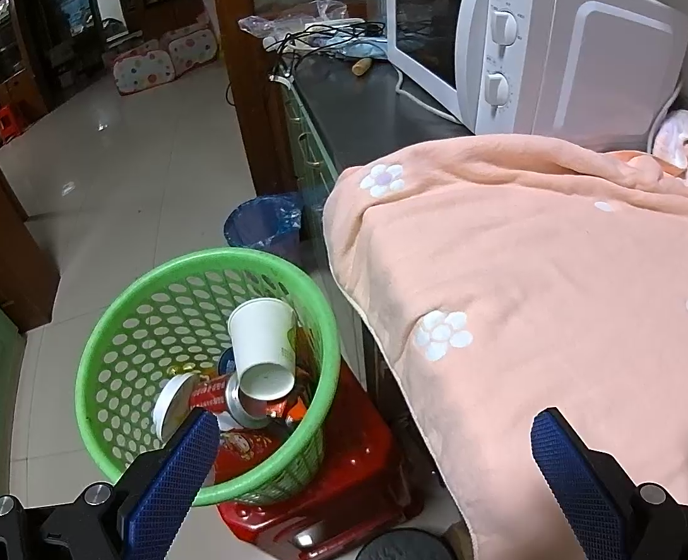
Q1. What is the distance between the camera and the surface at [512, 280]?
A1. roughly 30.4 cm

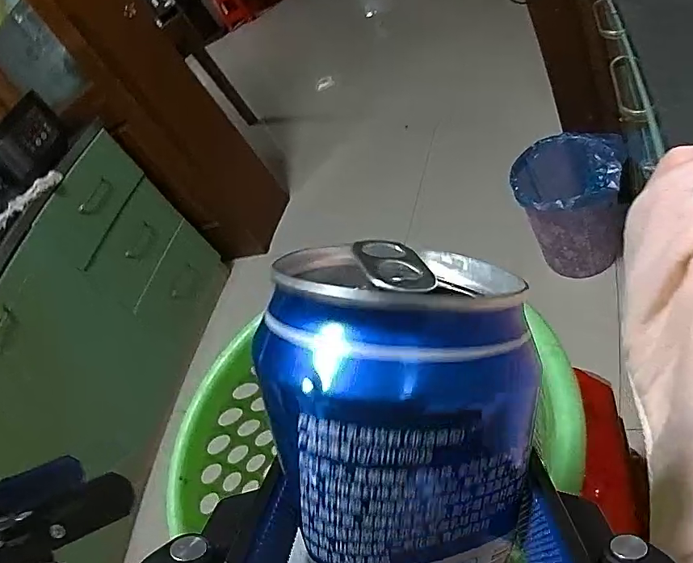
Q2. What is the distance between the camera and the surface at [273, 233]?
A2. roughly 179.7 cm

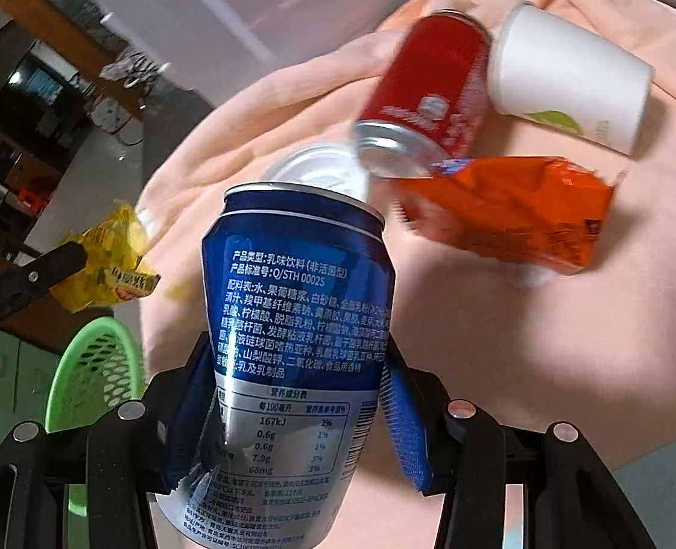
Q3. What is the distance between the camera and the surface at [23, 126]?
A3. roughly 350.6 cm

